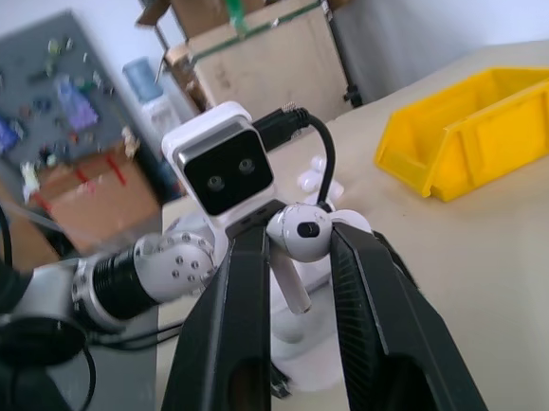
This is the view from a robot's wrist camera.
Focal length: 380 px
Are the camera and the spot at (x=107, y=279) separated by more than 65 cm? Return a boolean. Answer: False
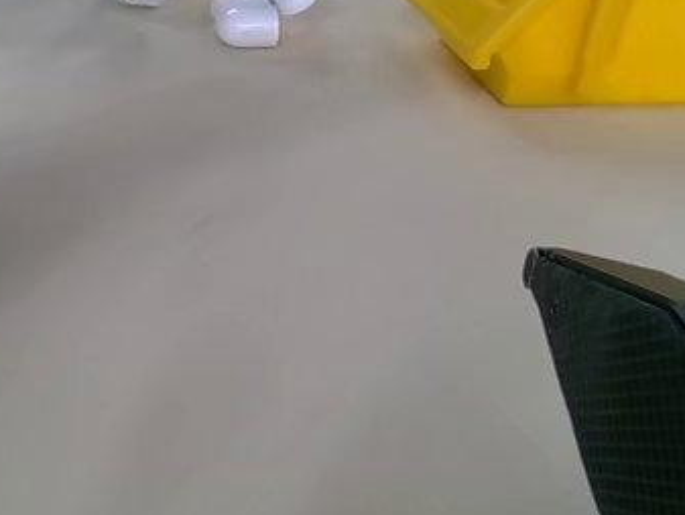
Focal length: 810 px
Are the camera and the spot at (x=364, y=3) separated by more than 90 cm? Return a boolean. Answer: False
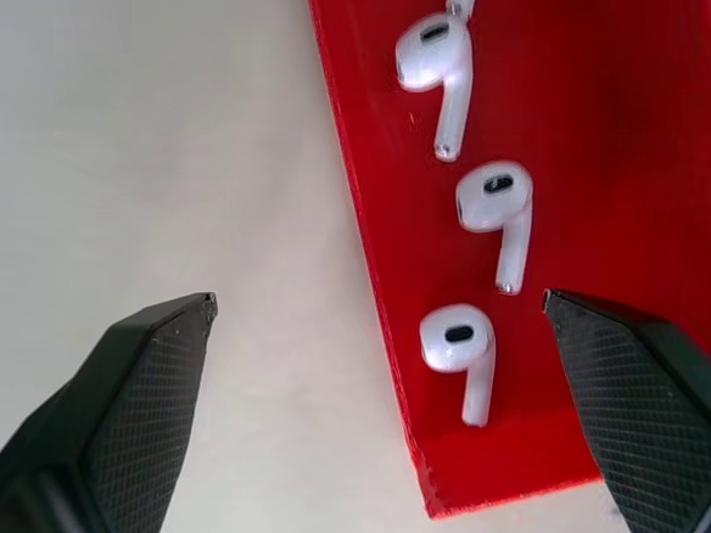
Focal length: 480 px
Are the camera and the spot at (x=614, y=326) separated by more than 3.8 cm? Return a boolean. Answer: True
